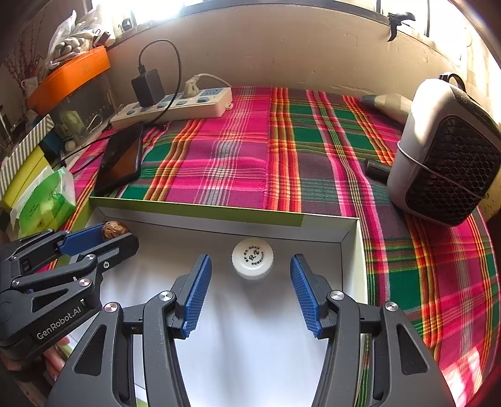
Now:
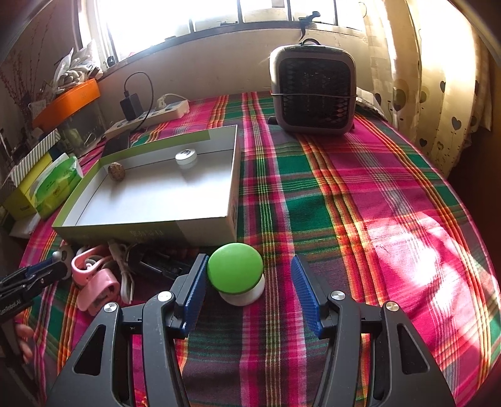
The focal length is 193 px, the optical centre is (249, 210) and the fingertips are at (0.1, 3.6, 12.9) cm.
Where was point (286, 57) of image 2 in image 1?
[452, 110]
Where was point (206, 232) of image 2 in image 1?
out of view
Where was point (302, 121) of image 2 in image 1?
[425, 209]
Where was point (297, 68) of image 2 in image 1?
[457, 135]
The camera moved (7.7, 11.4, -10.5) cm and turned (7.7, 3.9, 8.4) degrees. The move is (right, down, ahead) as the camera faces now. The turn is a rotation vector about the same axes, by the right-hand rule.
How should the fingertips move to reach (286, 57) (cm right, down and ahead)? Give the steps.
Same point in image 1: (452, 110)
Lens distortion: too large to triangulate
Depth ≈ 17.9 cm
Right of the camera ≈ 4.7 cm
Down from the camera ≈ -18.9 cm
Offset = (right, down, depth) − fingertips = (4.7, -18.9, 17.9) − (0.1, 3.6, 12.9) = (4.6, -22.5, 5.0) cm
Between the fingers? no
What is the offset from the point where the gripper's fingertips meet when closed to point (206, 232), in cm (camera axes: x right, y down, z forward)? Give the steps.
Same point in image 1: out of view, so can't triangulate
Depth ≈ 13.6 cm
Right of the camera = (x − centre x) × depth / focal length = (206 − 249) × 13.6 / 193 = -3.0 cm
Down from the camera = (y − centre y) × depth / focal length = (232 − 210) × 13.6 / 193 = 1.6 cm
Offset = (right, down, depth) − fingertips = (-3.0, 1.6, 13.6) − (0.1, 3.6, 12.9) = (-3.1, -2.0, 0.7) cm
Between the fingers? maybe
